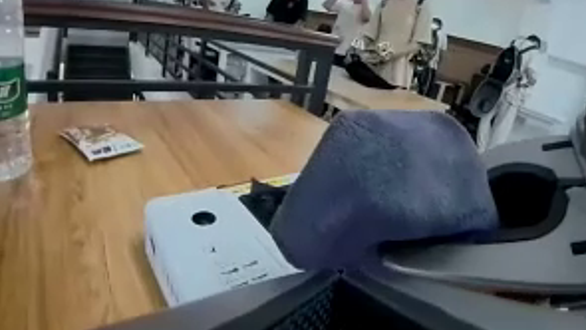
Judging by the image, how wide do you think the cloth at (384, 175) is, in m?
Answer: approx. 0.053 m
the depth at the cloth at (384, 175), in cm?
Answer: approx. 11.1 cm
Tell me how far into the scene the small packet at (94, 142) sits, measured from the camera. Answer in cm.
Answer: approx. 42.7 cm
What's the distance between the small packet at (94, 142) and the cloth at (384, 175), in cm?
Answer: approx. 52.0 cm
